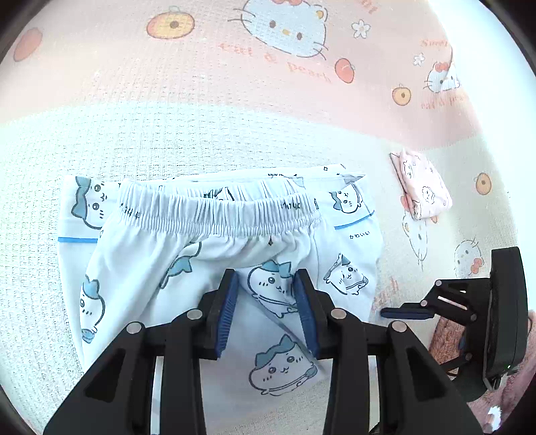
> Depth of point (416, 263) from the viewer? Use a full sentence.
Point (416, 263) appears at a camera distance of 0.236 meters.
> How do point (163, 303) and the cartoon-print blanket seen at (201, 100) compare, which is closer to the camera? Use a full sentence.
Of the two, point (163, 303) and the cartoon-print blanket seen at (201, 100), the one nearest the camera is point (163, 303).
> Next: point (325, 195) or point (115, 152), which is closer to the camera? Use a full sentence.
Of point (325, 195) and point (115, 152), the shallower in depth is point (115, 152).
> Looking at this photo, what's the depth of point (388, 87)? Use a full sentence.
The depth of point (388, 87) is 0.377 meters.
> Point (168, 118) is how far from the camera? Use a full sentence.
Point (168, 118) sits 0.138 meters from the camera.
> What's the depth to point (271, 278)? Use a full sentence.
Seen from the camera, point (271, 278) lies at a depth of 0.115 meters.
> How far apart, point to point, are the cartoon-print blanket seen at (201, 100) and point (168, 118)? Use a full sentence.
Measured point to point, the cartoon-print blanket seen at (201, 100) and point (168, 118) are 0.040 meters apart.
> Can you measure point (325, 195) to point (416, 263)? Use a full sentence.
From point (325, 195) to point (416, 263) it is 0.206 meters.
